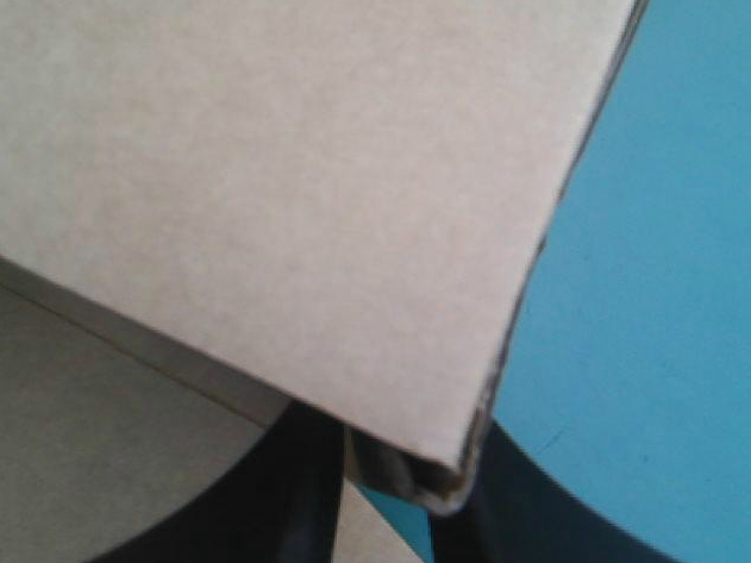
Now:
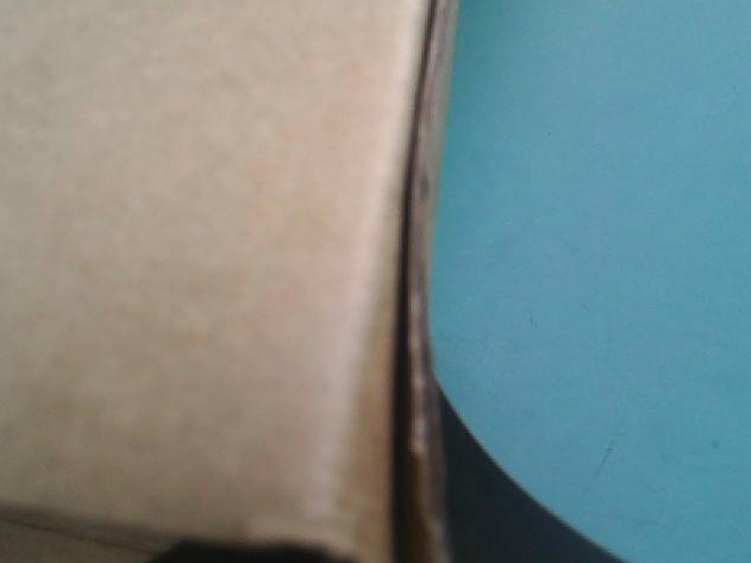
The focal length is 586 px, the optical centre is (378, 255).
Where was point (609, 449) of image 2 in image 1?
[557, 436]
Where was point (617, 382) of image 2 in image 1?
[583, 385]
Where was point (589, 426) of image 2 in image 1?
[547, 413]
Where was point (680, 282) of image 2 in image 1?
[669, 315]
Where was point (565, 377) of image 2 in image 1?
[541, 368]
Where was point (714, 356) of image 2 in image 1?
[673, 387]
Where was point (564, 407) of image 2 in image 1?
[532, 392]
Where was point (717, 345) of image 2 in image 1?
[679, 379]
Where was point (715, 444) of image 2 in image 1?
[646, 458]
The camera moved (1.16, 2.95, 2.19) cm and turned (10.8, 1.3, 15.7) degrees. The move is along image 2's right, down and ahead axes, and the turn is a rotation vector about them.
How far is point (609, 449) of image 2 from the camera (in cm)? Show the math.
Match in image 1: (557, 436)
Lens distortion: small
With the camera's turn undone = (557, 436) rotated by (-10.8, -1.3, -15.7) degrees = (615, 503)
Shift in y = 503 − 449 = 54 px
Pixels from centre = 503 − 255 = 248 px
Depth = (focal length × move down − pixels from centre × move ahead) / shift = (586 × 2.95 − 248 × 2.19) / 54 = (1728.7 − 543.12) / 54 = 1185.58 / 54 = 22.0 cm
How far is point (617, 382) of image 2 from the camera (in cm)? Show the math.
Match in image 1: (583, 385)
Lens distortion: small
With the camera's turn undone = (583, 385) rotated by (-10.8, -1.3, -15.7) degrees = (623, 441)
Shift in y = 441 − 382 = 59 px
Pixels from centre = 441 − 255 = 186 px
Depth = (focal length × move down − pixels from centre × move ahead) / shift = (586 × 2.95 − 186 × 2.19) / 59 = (1728.7 − 407.34) / 59 = 1321.36 / 59 = 22.4 cm
